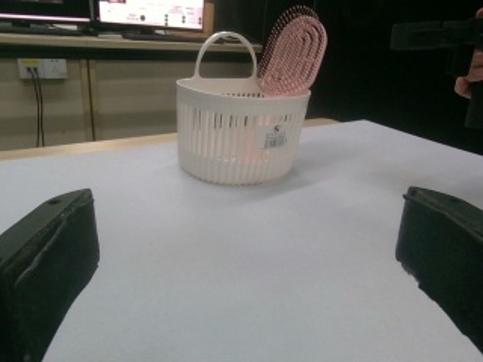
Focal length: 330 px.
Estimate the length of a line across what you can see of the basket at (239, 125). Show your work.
True size ≈ 13.9 cm
Opposite edges: (177, 97), (300, 125)
Size in the image = √((300 - 177)² + (125 - 97)²) = 126 px
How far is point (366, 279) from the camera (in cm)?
24.4
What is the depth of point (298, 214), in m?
0.322
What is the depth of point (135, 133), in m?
1.621
